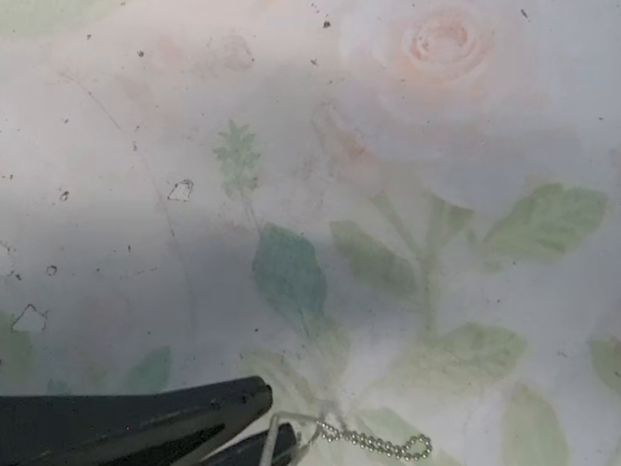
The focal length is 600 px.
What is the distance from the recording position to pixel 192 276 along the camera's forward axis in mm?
283

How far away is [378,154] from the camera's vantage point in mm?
297

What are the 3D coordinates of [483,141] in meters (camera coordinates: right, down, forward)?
(0.078, -0.040, 0.299)

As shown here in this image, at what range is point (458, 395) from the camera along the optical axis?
273 millimetres

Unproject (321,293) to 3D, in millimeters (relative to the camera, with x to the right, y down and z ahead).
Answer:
(3, 26, 282)

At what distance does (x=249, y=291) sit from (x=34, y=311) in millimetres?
107

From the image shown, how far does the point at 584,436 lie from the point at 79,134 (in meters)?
0.266

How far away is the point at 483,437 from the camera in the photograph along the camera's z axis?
27.0 centimetres

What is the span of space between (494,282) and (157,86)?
18.5 centimetres

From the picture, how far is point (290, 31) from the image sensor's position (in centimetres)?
31.2

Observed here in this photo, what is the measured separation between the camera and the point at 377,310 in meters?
0.281

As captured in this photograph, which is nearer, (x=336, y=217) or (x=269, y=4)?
(x=336, y=217)

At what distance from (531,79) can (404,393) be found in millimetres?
151

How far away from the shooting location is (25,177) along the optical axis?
0.962 feet

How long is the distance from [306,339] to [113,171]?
124 mm

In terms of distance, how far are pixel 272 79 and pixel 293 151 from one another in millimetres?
38

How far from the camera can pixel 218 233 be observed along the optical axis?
288 mm

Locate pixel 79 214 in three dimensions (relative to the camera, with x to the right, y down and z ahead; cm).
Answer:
(-11.7, -0.9, 28.9)

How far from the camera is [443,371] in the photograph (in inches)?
10.84

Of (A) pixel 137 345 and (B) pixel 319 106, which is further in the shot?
(B) pixel 319 106

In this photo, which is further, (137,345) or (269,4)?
(269,4)
